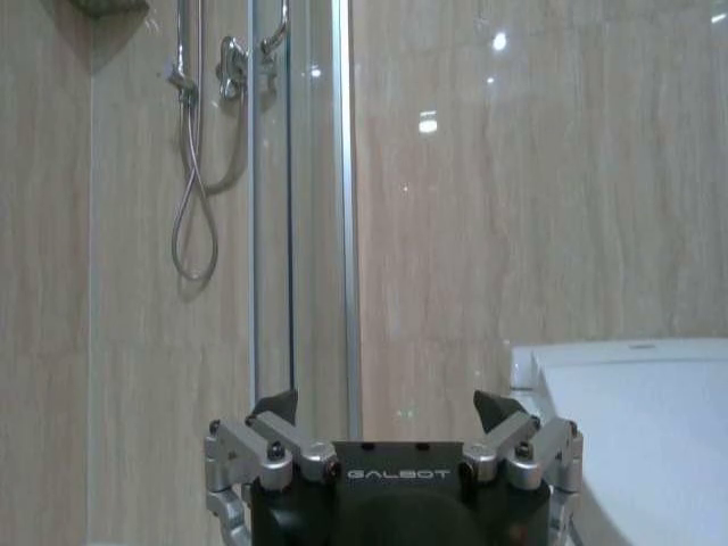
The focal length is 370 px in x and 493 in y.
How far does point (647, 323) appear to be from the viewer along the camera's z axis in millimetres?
907

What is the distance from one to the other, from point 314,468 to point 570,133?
41.25 inches

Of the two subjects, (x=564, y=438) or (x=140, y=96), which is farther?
(x=140, y=96)

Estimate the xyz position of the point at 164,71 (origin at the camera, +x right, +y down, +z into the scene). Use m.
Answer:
(-0.580, -0.452, 1.058)

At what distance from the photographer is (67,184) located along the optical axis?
3.770ft

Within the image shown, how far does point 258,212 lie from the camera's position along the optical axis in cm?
63.9

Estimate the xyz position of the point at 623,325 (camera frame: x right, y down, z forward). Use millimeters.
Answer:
(638, 83, 917)

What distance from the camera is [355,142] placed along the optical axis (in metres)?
1.069

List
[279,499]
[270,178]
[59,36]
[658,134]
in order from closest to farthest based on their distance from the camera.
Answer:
[279,499] → [270,178] → [658,134] → [59,36]

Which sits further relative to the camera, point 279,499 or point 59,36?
point 59,36

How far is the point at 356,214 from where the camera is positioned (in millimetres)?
1062

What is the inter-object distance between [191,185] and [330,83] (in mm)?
494

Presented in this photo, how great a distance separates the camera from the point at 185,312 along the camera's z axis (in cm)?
113.0

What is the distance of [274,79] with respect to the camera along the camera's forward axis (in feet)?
2.193

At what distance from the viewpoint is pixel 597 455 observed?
49.6 centimetres

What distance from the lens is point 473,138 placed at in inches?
39.69

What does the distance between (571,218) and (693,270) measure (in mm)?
289

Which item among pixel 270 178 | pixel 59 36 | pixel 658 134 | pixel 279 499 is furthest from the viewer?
pixel 59 36

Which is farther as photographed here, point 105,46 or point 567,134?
point 105,46

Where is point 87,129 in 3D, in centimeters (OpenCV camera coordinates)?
(-92.2, -37.7, 121.8)

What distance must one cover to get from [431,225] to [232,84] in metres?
0.665

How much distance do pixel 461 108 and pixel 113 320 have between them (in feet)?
3.808

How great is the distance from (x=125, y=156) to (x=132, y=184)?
3.10 inches
